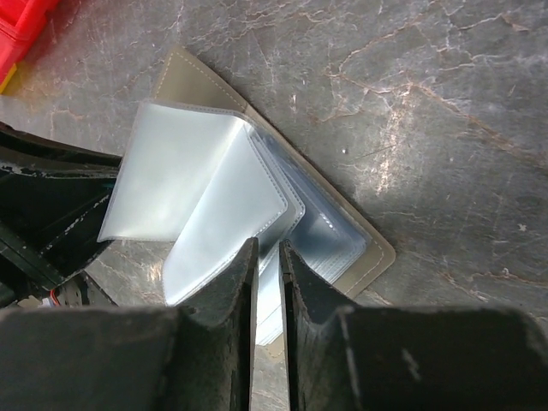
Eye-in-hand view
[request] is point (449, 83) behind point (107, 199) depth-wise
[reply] No
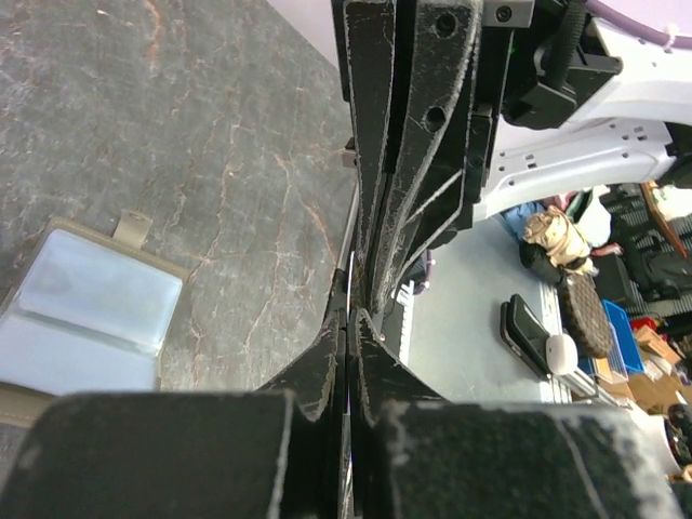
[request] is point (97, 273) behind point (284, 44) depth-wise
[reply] No
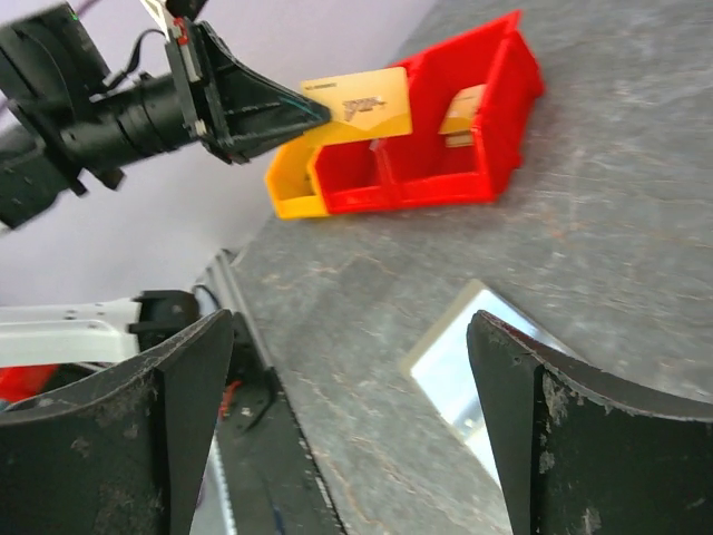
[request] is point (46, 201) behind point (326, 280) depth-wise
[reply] No
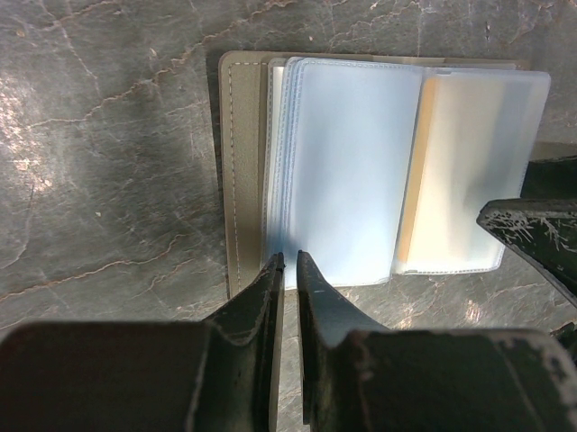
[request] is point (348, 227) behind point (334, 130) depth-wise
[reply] Yes
